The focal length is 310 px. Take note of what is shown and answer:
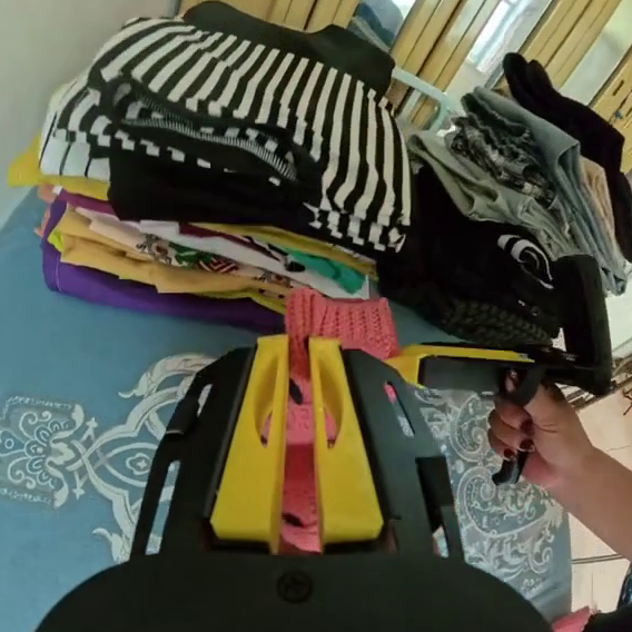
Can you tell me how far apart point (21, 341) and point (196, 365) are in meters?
0.215

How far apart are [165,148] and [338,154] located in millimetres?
153

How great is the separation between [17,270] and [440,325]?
2.090ft

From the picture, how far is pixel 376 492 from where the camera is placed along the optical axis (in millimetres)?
66

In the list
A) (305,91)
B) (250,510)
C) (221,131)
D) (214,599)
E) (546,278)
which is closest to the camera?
(214,599)

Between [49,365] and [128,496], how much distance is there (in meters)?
0.167

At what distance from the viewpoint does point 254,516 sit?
2.32 inches

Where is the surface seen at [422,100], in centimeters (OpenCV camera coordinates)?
(36.0, -72.3, 89.0)

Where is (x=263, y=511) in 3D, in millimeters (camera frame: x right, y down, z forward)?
(-11, 43, 60)

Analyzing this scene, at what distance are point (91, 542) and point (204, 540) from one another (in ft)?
0.881

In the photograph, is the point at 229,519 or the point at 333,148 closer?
the point at 229,519

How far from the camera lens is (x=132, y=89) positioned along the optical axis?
176 mm

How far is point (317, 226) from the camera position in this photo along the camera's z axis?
0.277m

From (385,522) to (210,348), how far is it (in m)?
0.318

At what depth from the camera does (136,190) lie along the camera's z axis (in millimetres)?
227

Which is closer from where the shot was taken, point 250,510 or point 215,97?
point 250,510

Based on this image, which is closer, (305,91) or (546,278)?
(305,91)

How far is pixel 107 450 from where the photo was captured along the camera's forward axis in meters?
0.242

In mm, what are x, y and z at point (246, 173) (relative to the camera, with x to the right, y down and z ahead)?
(-54, -115, 235)

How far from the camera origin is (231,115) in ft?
0.733

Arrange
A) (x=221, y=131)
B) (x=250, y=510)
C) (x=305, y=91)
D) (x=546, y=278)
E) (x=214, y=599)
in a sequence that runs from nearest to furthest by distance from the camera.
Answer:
(x=214, y=599) → (x=250, y=510) → (x=221, y=131) → (x=305, y=91) → (x=546, y=278)

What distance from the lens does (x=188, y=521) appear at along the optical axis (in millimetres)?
56

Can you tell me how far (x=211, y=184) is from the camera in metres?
0.249
